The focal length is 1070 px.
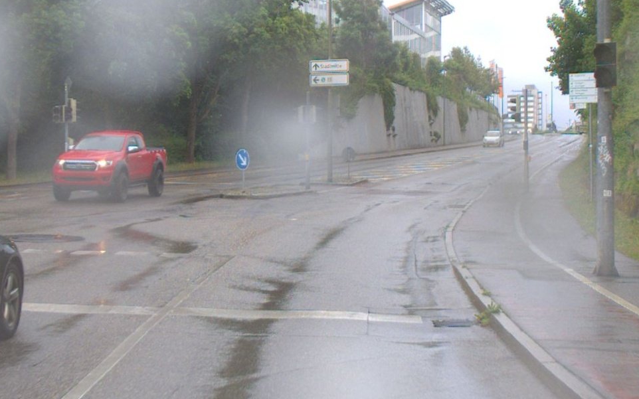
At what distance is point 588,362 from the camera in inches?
305

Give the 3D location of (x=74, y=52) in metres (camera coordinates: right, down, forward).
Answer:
(-10.30, -5.88, 44.69)

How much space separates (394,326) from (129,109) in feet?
151

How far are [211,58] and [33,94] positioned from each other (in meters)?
12.4

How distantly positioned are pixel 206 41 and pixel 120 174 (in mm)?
21413

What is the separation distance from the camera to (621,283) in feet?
42.6

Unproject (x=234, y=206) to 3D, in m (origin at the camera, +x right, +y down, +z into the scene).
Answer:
(-2.43, 0.19, 30.44)

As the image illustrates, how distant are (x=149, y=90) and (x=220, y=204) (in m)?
14.8

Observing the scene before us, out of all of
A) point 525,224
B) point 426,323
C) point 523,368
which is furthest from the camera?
point 525,224

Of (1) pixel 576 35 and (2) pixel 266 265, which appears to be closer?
(2) pixel 266 265

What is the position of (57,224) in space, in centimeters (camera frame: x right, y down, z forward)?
(-570, 50, 2323)

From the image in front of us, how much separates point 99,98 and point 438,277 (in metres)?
40.2

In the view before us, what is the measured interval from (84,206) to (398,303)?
18.8 m

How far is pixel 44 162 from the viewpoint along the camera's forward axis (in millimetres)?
51209

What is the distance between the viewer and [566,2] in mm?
66544

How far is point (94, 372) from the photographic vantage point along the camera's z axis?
7925 mm

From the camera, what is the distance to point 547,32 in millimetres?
68455

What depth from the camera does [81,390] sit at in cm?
714

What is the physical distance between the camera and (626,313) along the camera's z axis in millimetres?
10352

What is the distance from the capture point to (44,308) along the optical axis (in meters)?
11.0

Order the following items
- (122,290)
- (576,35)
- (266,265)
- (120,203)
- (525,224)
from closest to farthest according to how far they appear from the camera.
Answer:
(122,290), (266,265), (525,224), (120,203), (576,35)

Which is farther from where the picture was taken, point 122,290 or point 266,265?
point 266,265

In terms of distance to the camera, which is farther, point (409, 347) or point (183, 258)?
point (183, 258)
